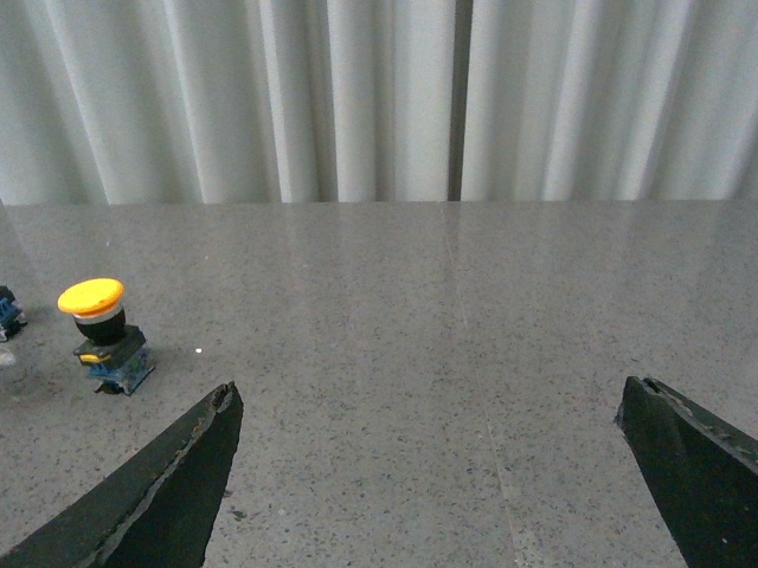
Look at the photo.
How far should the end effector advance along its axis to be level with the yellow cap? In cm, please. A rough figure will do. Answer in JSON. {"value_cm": 18}
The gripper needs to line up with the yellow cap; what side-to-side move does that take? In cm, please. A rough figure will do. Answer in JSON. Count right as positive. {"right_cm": -20}
